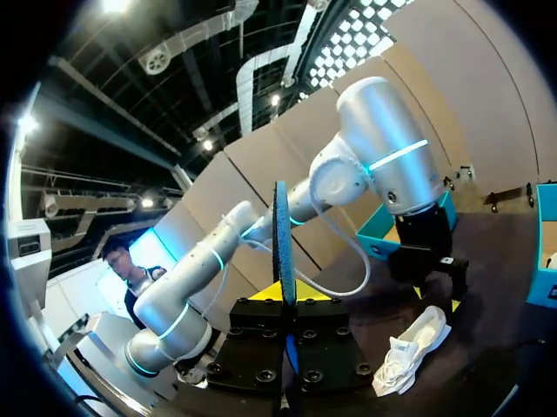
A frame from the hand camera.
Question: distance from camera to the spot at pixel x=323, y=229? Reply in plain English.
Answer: Its depth is about 1.92 metres.

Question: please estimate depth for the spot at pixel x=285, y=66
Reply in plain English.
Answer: It's roughly 4.58 metres from the lens.

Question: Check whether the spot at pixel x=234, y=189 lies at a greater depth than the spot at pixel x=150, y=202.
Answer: Nope.

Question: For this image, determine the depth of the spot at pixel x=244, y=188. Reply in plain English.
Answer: Its depth is about 1.67 metres.

